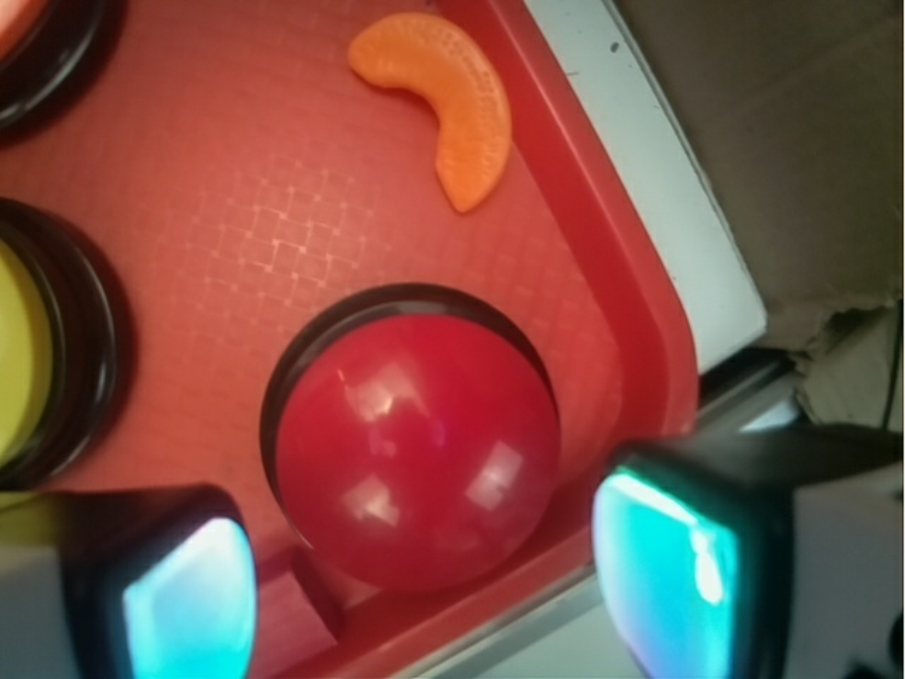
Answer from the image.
I'm wondering whether the red button is less wide than 16 cm. Write 1 for yes and 0 for no. Answer: 1
What depth does the camera see the red button at? Answer: Around 10.8 cm.
